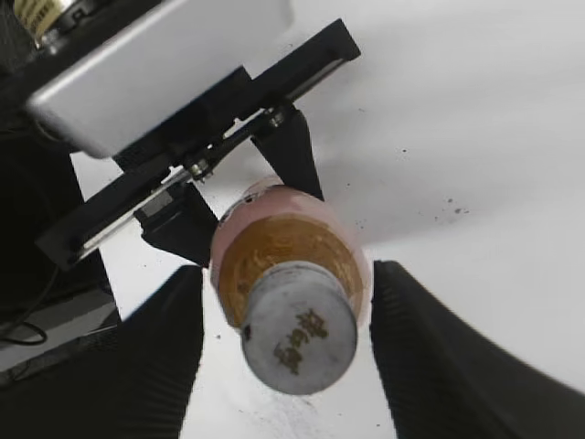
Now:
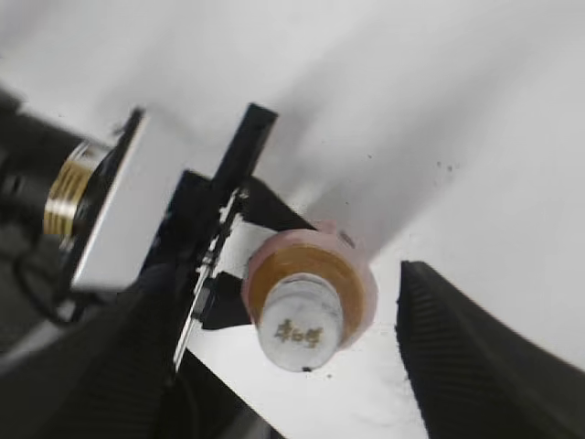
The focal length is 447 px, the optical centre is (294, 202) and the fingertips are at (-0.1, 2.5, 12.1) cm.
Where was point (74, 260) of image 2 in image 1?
[48, 72]
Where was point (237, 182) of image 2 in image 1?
[274, 101]
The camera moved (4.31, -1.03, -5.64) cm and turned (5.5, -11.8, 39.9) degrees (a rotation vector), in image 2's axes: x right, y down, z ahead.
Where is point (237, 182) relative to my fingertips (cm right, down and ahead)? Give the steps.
In image 1: (274, 101)
Lens distortion: small
Without the rotation = (274, 101) rotated by (-5.5, 11.8, -39.9) degrees = (314, 147)
Parallax in x = 314 - 237 = 77 px
Pixels from centre = 314 - 294 = 20 px
Depth = (focal length · move right - pixels from centre · move ahead) / parallax = (447 · 4.31 - 20 · (-5.64)) / 77 = (1926.57 - (-112.8)) / 77 = 2039.37 / 77 = 26.5 cm
Right of the camera = (x - centre x) · depth / focal length = (237 - 294) · 26.5 / 447 = -3.4 cm
Down from the camera = (y - centre y) · depth / focal length = (182 - 202) · 26.5 / 447 = -1.2 cm
Offset = (right, down, depth) - fingertips = (-3.4, -1.2, 26.5) - (-0.1, 2.5, 12.1) = (-3.3, -3.7, 14.4) cm
If I closed now, would that point be between the fingertips? no
